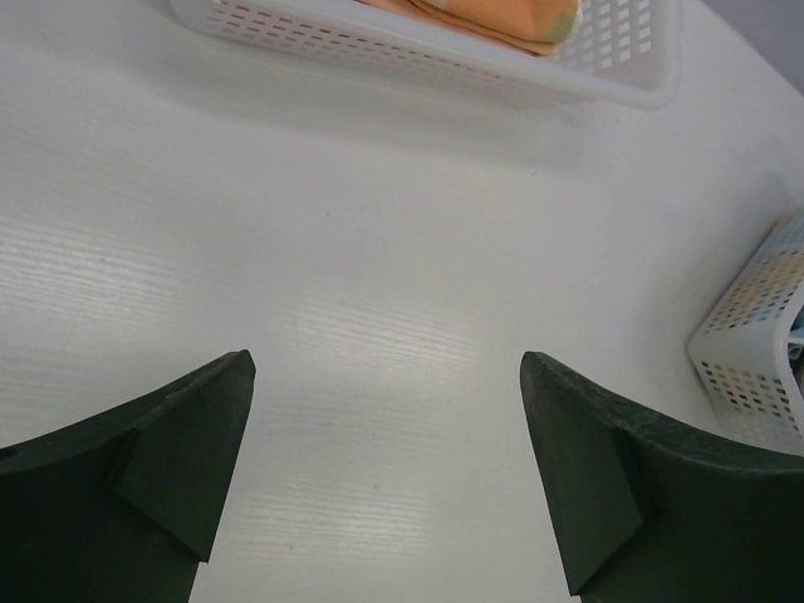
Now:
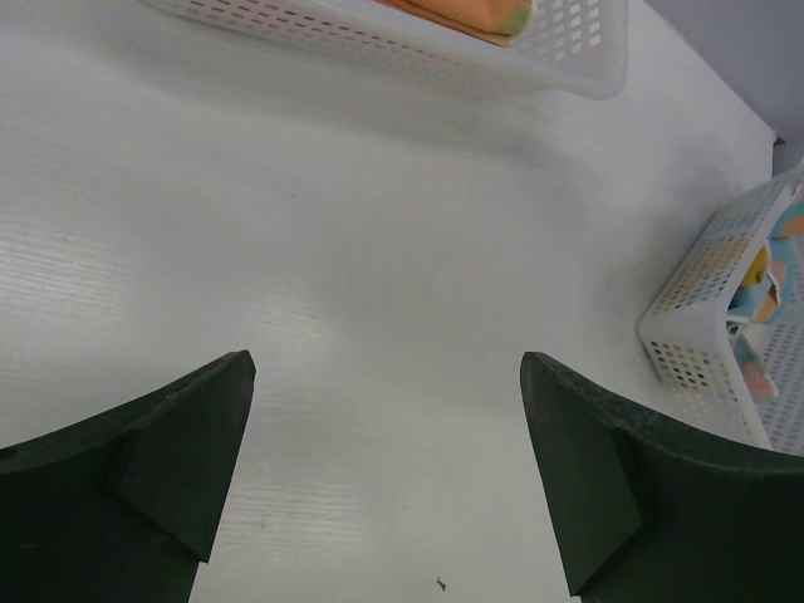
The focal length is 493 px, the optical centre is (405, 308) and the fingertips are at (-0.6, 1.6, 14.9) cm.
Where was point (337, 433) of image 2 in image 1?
[365, 440]
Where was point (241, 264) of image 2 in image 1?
[272, 268]
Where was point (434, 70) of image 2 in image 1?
[471, 83]
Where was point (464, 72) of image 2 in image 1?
[501, 83]
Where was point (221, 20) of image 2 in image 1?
[257, 39]
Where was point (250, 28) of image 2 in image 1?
[285, 46]
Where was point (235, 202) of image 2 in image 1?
[266, 213]
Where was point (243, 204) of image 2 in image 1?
[274, 214]
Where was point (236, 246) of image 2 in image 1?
[267, 252]
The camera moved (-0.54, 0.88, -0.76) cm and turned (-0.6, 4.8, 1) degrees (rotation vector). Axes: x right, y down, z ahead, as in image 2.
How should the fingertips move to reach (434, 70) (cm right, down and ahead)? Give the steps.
Match in image 1: (471, 83)
Lens distortion: small
Without the rotation = (471, 83) rotated by (0.6, -4.8, -1) degrees = (426, 78)
Parallax in x = 426 − 434 = -8 px, too small to triangulate
Depth by eye ≈ 34.3 cm
Right of the camera = (x − centre x) × depth / focal length = (434 − 405) × 34.3 / 493 = 2.0 cm
Down from the camera = (y − centre y) × depth / focal length = (70 − 308) × 34.3 / 493 = -16.6 cm
From the fingertips = (right, down, depth) − fingertips = (2.0, -16.6, 34.3) − (-0.6, 1.6, 14.9) = (2.6, -18.2, 19.4) cm
Is that point where the fingertips would close? no
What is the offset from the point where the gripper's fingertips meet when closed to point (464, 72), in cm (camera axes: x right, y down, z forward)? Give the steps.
Match in image 1: (501, 83)
Lens distortion: small
Without the rotation = (501, 83) rotated by (0.6, -4.8, -1) degrees = (455, 78)
Parallax in x = 455 − 464 = -9 px, too small to triangulate
Depth by eye ≈ 33.5 cm
Right of the camera ≈ 4.0 cm
Down from the camera ≈ -16.2 cm
From the fingertips = (right, down, depth) − fingertips = (4.0, -16.2, 33.5) − (-0.6, 1.6, 14.9) = (4.6, -17.8, 18.6) cm
Is that point where the fingertips would close? no
